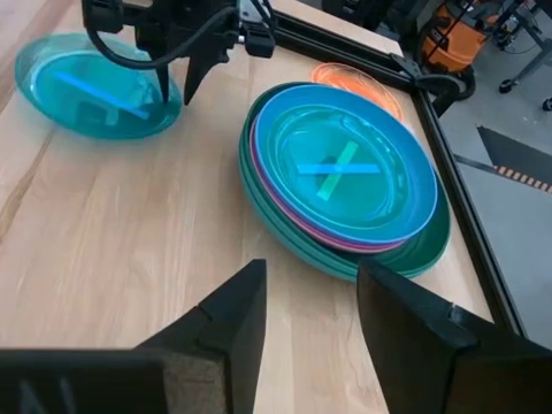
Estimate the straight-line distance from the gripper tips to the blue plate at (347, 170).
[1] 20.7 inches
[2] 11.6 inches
2
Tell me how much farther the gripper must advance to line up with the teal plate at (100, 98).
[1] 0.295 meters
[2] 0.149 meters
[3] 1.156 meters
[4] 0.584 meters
1
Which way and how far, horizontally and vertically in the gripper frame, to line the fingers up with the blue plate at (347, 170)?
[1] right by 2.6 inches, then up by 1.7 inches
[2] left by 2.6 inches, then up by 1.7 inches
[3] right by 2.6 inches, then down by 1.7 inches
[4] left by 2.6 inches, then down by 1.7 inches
3
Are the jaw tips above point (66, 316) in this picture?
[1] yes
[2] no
1
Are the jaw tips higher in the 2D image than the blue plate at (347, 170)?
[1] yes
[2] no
2
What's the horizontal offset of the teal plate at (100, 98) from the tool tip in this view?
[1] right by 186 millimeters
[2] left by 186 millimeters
2
